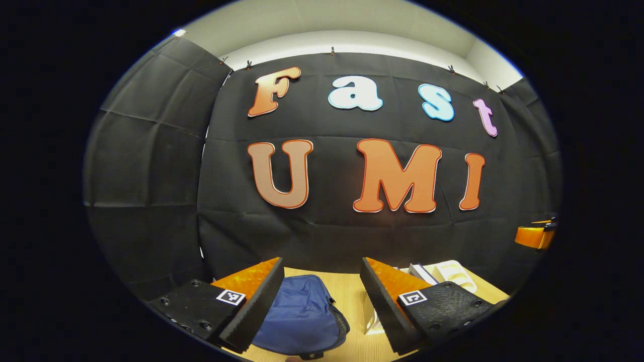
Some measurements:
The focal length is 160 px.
Q1. Tell me the distance from the viewpoint to the wooden table @ x=352, y=294. Answer in m. Number only.
A1. 0.507

Q2. Depth estimate for the surface at x=214, y=153, please. Answer in m. Number only.
A2. 0.717

Q3. The surface at x=261, y=74 and the wooden table @ x=352, y=294: distance, in m? Number only.
A3. 1.346

Q4. The surface at x=358, y=145 — depth, in m? Number only.
A4. 0.618

Q5. Judging from the image, how far is the surface at x=305, y=192 from the surface at x=247, y=80, in m? Number only.
A5. 0.835

Q6. Checking: how far is the surface at x=247, y=80 from my camera right now, in m? Number only.
A6. 0.703

Q7. So how far away from us is the surface at x=305, y=192 in this picture, in m? Number only.
A7. 0.678

Q8. Work out how far the surface at x=330, y=80 is from the camera's viewpoint. Answer in m. Number only.
A8. 0.630

